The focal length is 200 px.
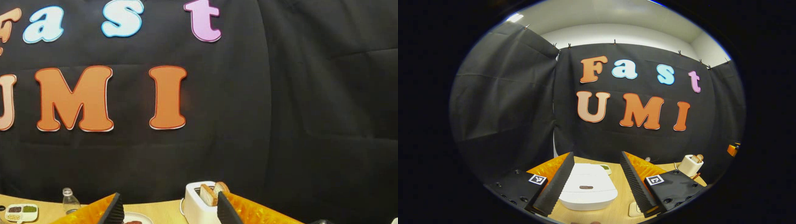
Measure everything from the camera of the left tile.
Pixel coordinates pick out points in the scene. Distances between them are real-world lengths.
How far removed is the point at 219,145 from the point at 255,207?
84.2 cm

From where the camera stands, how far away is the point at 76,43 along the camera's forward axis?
26.99 inches

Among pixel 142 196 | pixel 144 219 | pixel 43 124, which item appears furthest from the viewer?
pixel 142 196

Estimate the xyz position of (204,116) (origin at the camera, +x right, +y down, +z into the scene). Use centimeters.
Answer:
(2.8, 2.3, 91.3)

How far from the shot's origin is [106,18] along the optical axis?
0.72 metres

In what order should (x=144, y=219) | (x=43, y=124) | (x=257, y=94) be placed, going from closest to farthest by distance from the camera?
(x=144, y=219) < (x=43, y=124) < (x=257, y=94)

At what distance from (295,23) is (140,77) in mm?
824

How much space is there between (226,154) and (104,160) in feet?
1.93

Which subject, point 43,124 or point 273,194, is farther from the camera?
point 273,194

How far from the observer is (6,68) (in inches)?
22.04

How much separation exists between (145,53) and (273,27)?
72.0 cm

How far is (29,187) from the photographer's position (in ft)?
2.11

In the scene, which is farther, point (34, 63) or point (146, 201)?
point (146, 201)

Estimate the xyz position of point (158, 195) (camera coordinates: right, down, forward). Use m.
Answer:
(-0.187, 0.466, 0.867)

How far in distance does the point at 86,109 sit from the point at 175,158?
472 mm

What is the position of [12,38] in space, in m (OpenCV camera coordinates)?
(-0.891, -0.421, 0.555)

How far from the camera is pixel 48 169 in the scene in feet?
2.23

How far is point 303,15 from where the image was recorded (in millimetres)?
756

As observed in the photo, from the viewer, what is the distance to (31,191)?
646 millimetres

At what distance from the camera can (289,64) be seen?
0.87 m

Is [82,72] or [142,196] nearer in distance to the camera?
[82,72]

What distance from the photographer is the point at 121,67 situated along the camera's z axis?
765 millimetres

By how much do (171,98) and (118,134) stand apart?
0.30m
